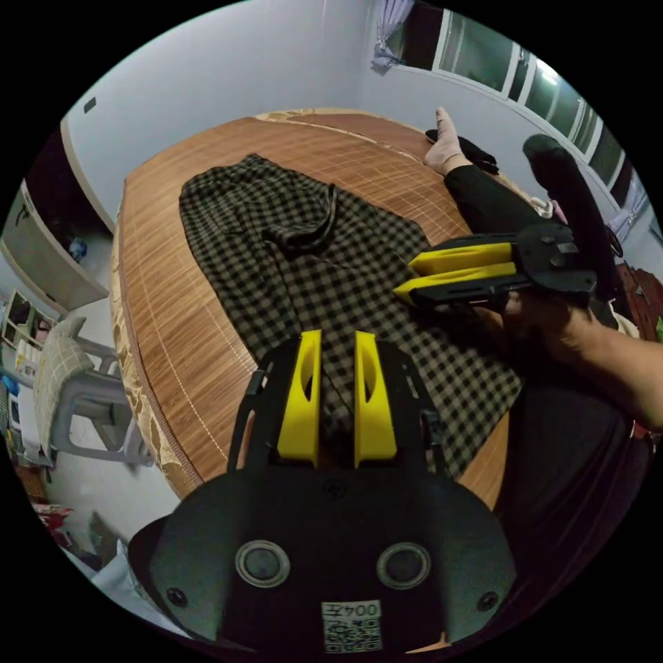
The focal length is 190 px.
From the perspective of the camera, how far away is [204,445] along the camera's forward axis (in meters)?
0.156

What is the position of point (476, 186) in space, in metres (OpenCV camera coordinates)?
(0.338, -0.357, 0.302)

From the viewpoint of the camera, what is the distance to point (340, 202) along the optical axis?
0.875 ft

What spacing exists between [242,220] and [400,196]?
328 millimetres

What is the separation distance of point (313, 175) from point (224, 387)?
0.457m

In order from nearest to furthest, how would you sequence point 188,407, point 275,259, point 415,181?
1. point 188,407
2. point 275,259
3. point 415,181

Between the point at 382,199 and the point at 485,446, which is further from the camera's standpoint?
the point at 382,199

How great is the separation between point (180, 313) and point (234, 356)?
10.6 cm

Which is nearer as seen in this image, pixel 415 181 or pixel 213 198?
pixel 213 198

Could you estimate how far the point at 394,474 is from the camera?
4.9 cm

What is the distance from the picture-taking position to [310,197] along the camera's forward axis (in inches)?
10.77

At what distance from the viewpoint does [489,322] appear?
0.248 meters

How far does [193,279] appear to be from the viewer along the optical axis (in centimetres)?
22.6

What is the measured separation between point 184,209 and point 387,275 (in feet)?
1.243

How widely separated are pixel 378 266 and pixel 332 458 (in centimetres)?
22.5

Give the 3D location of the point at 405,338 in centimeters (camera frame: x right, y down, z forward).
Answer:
(8.1, 0.1, 21.3)

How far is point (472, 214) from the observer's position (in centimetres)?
31.5

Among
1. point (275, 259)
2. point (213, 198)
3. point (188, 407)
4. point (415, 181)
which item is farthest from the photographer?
point (415, 181)

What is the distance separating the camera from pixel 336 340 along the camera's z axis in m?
0.201

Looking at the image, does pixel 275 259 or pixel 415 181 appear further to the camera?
pixel 415 181

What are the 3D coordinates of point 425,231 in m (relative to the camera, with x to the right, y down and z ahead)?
(0.170, -0.198, 0.309)

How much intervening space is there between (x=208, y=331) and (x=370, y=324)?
0.617 ft

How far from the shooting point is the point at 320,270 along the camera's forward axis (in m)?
0.228
